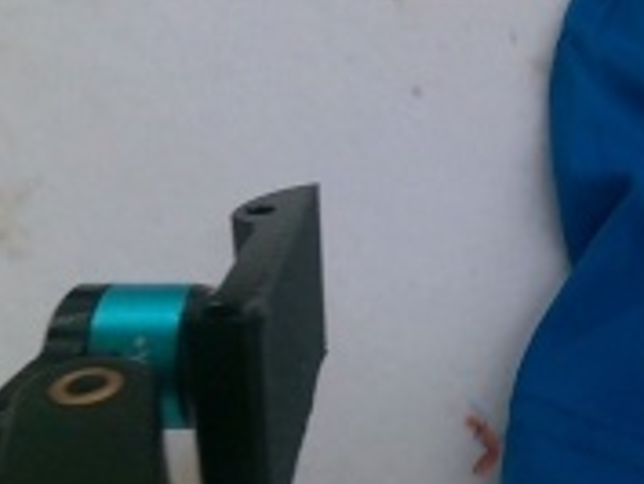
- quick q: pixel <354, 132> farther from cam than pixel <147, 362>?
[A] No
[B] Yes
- [B] Yes
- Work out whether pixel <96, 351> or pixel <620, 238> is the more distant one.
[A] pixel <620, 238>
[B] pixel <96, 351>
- [A] pixel <620, 238>
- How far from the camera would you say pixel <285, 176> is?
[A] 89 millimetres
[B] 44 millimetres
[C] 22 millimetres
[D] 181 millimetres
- [D] 181 millimetres
